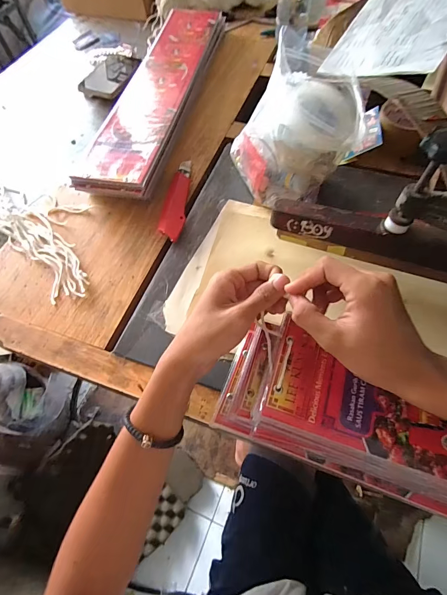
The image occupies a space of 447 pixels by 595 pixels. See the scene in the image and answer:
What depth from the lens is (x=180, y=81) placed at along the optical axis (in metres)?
0.597

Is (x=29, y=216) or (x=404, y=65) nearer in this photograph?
(x=404, y=65)

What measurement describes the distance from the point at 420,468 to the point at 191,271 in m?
0.311

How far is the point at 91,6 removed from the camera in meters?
0.875

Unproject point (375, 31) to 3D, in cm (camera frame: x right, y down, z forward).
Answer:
(20.8, -36.5, 45.1)

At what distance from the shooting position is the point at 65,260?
1.436 ft

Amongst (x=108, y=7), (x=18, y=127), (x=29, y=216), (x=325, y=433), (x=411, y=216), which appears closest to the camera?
(x=325, y=433)

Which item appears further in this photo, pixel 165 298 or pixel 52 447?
pixel 52 447

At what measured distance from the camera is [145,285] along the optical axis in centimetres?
42.6

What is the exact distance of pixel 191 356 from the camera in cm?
29.3

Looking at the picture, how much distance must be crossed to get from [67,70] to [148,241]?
58.8cm

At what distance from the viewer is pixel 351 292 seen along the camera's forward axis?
0.830 ft

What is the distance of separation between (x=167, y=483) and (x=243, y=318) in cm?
99.3

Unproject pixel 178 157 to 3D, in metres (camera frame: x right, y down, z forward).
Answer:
(-0.076, -0.233, 0.549)

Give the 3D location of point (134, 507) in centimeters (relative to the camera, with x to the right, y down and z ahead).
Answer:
(-8.1, 18.9, 29.7)

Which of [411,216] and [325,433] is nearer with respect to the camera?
[325,433]

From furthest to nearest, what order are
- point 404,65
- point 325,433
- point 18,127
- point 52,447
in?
point 52,447 > point 18,127 > point 404,65 > point 325,433

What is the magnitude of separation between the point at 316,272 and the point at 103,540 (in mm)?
296

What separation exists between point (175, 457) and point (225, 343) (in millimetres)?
964

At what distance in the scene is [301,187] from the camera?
17.16 inches

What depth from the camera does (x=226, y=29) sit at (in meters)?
0.772

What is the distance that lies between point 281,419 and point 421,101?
14.90 inches

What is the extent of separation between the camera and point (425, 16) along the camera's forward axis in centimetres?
43.5
